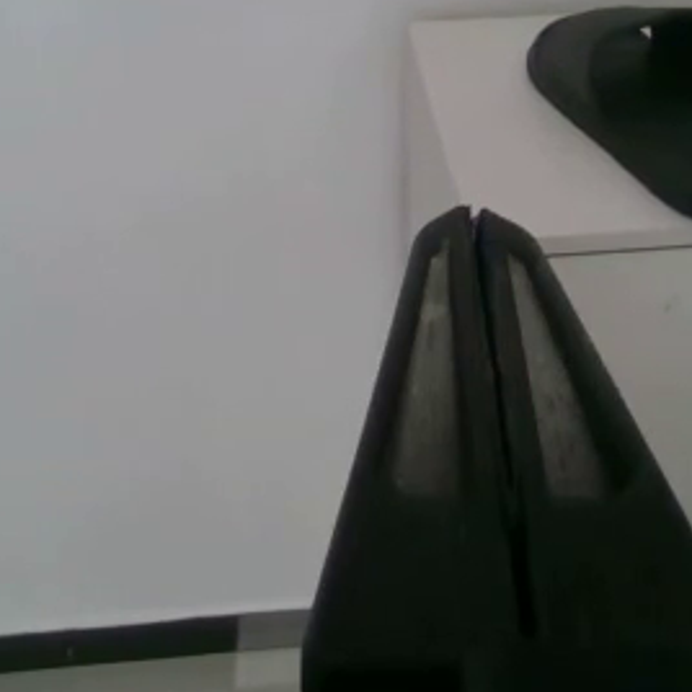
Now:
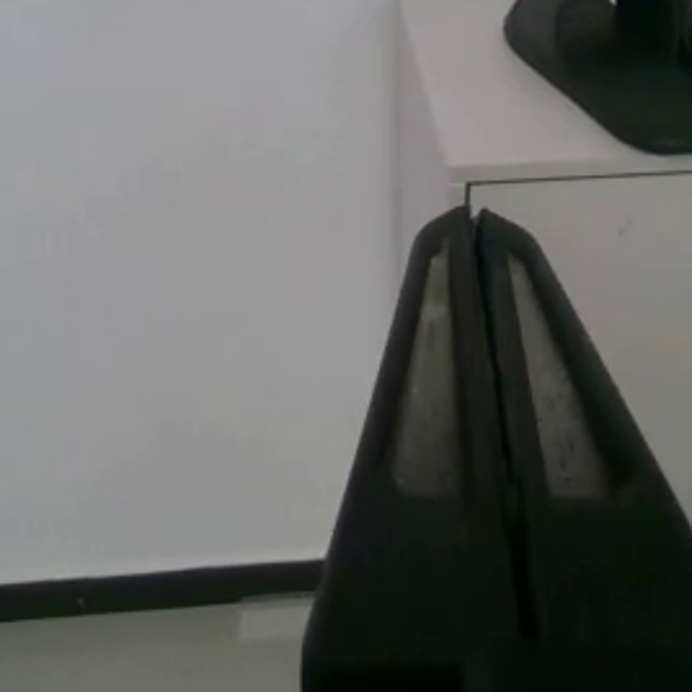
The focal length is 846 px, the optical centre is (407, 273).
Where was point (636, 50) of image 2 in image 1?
[680, 94]
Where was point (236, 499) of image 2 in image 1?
[232, 550]
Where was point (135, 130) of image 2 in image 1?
[120, 168]
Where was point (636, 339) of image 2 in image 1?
[679, 422]
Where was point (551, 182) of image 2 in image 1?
[589, 255]
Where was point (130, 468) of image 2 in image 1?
[118, 520]
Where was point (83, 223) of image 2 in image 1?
[65, 266]
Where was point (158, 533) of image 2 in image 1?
[149, 585]
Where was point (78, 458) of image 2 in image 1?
[63, 509]
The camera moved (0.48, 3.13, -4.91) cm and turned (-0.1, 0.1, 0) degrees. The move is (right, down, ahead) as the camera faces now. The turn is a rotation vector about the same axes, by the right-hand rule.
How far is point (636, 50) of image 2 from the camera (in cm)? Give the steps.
Same point in image 1: (680, 94)
Lens distortion: small
Corrected for the turn = (680, 94) rotated by (0.1, -0.1, 0) degrees = (678, 93)
Disparity in y = 93 - 50 = 43 px
Pixels from centre = 93 - 273 = -180 px
Depth = (focal length * move down - pixels from centre * move ahead) / disparity = (846 * 3.13 - (-180) * (-4.91)) / 43 = (2647.98 - 883.8) / 43 = 1764.18 / 43 = 41.0 cm
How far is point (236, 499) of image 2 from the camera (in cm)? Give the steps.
Same point in image 1: (232, 550)
Lens distortion: small
Corrected for the turn = (232, 550) rotated by (0.1, -0.1, 0) degrees = (231, 548)
Disparity in y = 548 - 499 = 49 px
Pixels from centre = 548 - 273 = 275 px
Depth = (focal length * move down - pixels from centre * move ahead) / disparity = (846 * 3.13 - 275 * (-4.91)) / 49 = (2647.98 - (-1350.25)) / 49 = 3998.23 / 49 = 81.6 cm
